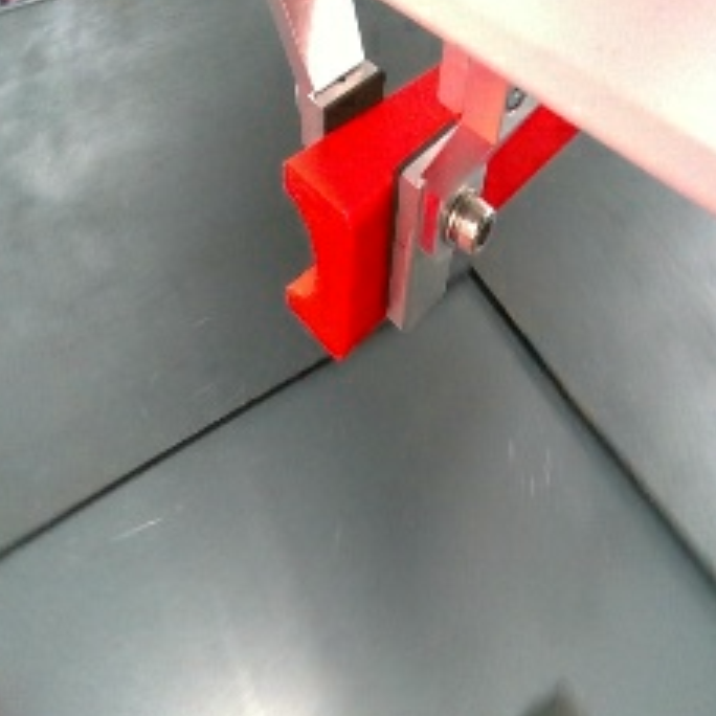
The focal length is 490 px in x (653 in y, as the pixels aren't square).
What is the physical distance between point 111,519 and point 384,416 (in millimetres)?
183

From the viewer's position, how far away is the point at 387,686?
0.263 metres

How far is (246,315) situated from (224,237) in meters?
0.041

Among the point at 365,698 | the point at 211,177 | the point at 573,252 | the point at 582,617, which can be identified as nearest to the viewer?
the point at 365,698

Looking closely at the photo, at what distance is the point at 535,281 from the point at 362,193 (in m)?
0.279

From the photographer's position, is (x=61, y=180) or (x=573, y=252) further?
(x=573, y=252)

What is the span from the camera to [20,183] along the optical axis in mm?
270

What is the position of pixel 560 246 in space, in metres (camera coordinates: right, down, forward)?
(0.145, -0.060, 0.356)

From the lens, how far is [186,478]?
1.035 ft

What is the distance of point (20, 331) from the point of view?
0.910 feet

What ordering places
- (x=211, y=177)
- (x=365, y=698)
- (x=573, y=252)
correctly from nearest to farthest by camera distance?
(x=365, y=698), (x=211, y=177), (x=573, y=252)

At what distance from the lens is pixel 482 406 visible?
0.346 meters

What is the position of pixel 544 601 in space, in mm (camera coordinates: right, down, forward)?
(108, 106, 285)

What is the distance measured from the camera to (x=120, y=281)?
11.62 inches

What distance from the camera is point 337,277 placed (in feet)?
0.415

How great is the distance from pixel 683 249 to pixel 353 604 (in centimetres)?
26.2

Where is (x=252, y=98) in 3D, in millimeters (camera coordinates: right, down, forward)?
(-68, -125, 315)

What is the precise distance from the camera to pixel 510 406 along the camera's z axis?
0.347m

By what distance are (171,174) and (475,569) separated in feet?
0.847

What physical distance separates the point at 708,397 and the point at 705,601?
0.292 ft

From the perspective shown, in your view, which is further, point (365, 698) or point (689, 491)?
point (689, 491)

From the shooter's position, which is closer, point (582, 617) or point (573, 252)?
point (582, 617)

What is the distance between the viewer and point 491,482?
32.0cm
